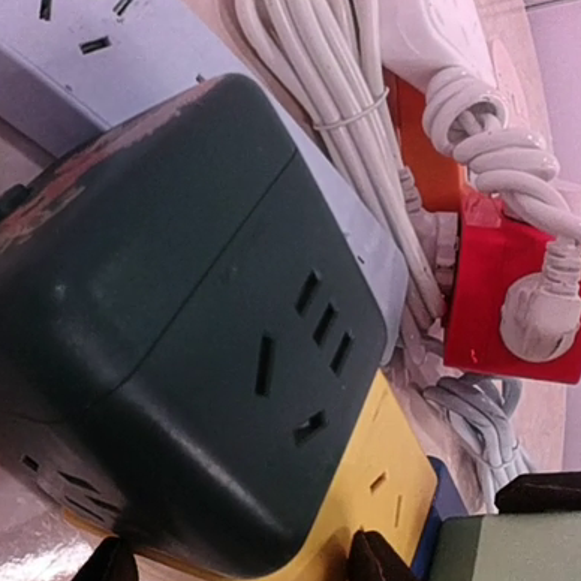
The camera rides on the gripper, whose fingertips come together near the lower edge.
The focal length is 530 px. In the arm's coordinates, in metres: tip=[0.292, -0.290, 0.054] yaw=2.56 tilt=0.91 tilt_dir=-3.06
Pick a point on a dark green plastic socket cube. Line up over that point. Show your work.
Dark green plastic socket cube: pixel (157, 324)
Where the gripper would land: (240, 558)
Offset right in the picture ≈ -0.036 m
Offset up in the picture ≈ 0.046 m
Picture right, in the arm's axes = (cos(yaw), sin(yaw)) = (cos(2.56), sin(2.56)) = (-0.836, 0.549)
Picture up, in the arm's axes = (-sin(yaw), cos(yaw)) = (-0.549, -0.836)
Move = offset right × picture right + offset up × picture up = -0.036 × (-0.836, 0.549) + 0.046 × (-0.549, -0.836) = (0.005, -0.058) m
Goal = tip + move = (0.292, -0.290) + (0.005, -0.058) = (0.297, -0.348) m
Length of the move = √(0.005² + (-0.058)²) = 0.058 m
Already lined up (within 0.02 m)? 0.058 ≥ 0.02, so no
